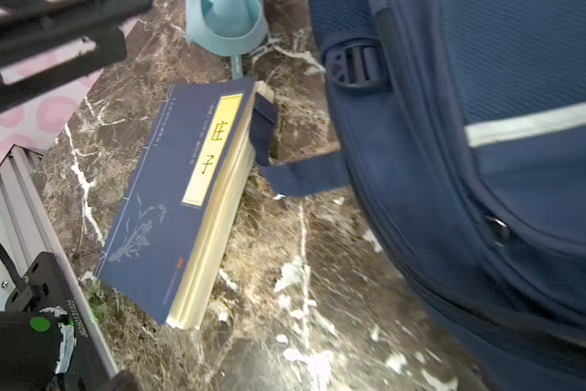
### Do we move right or left to line up with the strap @ column 305, row 177?
Right

### Report the distance the strap @ column 305, row 177 lies ahead of the fingertips along the gripper's heading. Roughly is fine.
Around 149 mm

### How much left-right adjustment before the fingers are lined up with the book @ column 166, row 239? Roughly is fine.
Left by 97 mm

### how far do the fingers have to go forward to get to the book
Roughly is fine.
Around 150 mm

